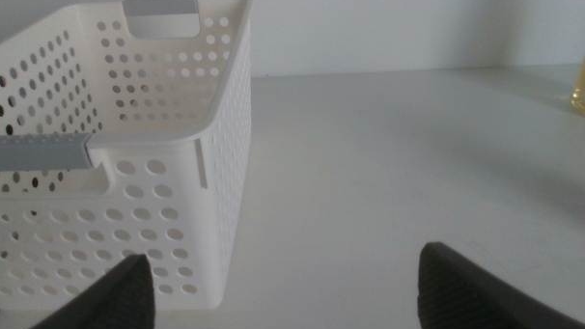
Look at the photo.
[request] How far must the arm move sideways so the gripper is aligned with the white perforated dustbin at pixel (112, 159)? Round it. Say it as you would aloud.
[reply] Left eight centimetres
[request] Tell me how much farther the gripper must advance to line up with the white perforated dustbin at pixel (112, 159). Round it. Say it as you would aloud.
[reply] Ten centimetres
